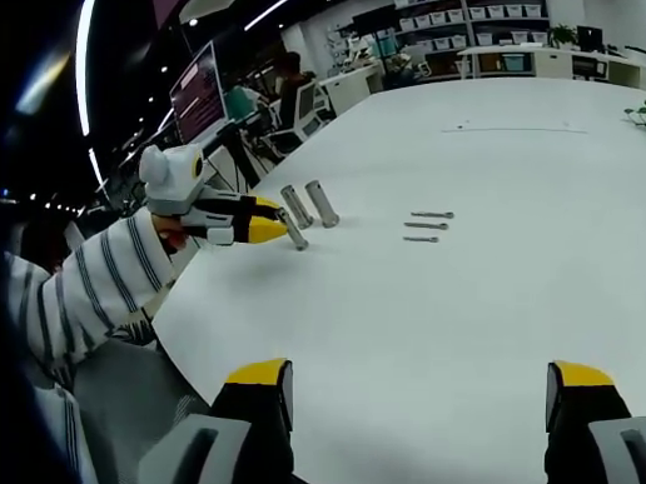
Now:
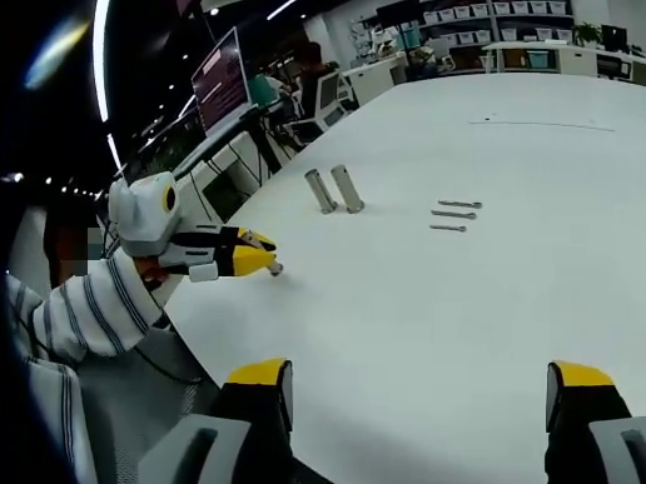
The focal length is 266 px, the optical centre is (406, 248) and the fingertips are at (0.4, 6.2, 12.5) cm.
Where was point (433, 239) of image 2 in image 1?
[408, 249]
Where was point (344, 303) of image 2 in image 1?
[325, 315]
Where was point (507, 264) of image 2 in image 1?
[481, 271]
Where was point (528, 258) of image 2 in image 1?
[502, 264]
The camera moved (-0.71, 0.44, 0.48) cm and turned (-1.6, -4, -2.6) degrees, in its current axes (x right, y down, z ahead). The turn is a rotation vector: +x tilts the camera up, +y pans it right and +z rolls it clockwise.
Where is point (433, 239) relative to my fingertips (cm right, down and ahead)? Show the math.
Same point in image 1: (408, 249)
Lens distortion: small
With the camera's turn undone = (408, 249) rotated by (1.6, 4, 2.6) degrees = (427, 242)
Disparity in x = 427 - 433 = -6 px, too small to triangulate
Depth by eye ~ 27.2 cm
Right of the camera = (x - centre x) * depth / focal length = (433 - 406) * 27.2 / 266 = 2.8 cm
Down from the camera = (y - centre y) * depth / focal length = (239 - 248) * 27.2 / 266 = -0.9 cm
From the fingertips = (right, down, depth) - fingertips = (2.8, -0.9, 27.2) - (0.4, 6.2, 12.5) = (2.4, -7.1, 14.7) cm
If I closed now, would that point be between the fingertips? no
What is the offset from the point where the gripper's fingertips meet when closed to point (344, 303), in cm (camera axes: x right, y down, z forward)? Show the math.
Same point in image 1: (325, 315)
Lens distortion: small
With the camera's turn undone = (325, 315) rotated by (1.6, 4, 2.6) degrees = (343, 303)
Disparity in x = 343 - 344 = -1 px, too small to triangulate
Depth by eye ~ 24.3 cm
Right of the camera ~ -5.8 cm
Down from the camera ~ 5.2 cm
From the fingertips = (right, down, depth) - fingertips = (-5.8, 5.2, 24.3) - (0.4, 6.2, 12.5) = (-6.2, -1.0, 11.8) cm
If I closed now, would that point be between the fingertips? no
